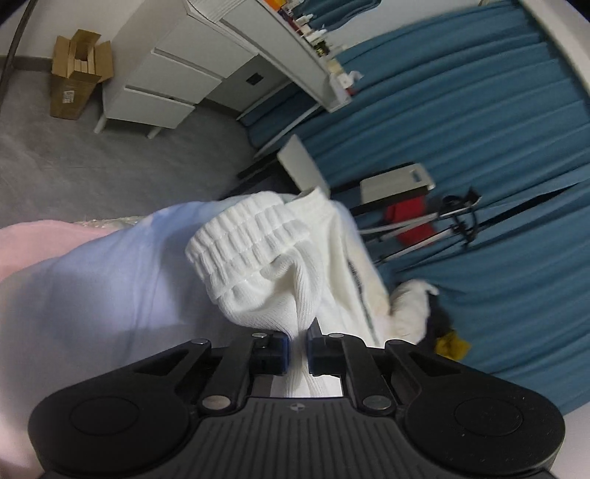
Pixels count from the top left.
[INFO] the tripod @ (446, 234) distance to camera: 4.4 feet
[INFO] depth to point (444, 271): 5.4 feet
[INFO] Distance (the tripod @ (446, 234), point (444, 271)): 1.3 feet
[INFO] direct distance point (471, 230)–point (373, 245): 2.1 feet
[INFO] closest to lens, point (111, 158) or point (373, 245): point (111, 158)
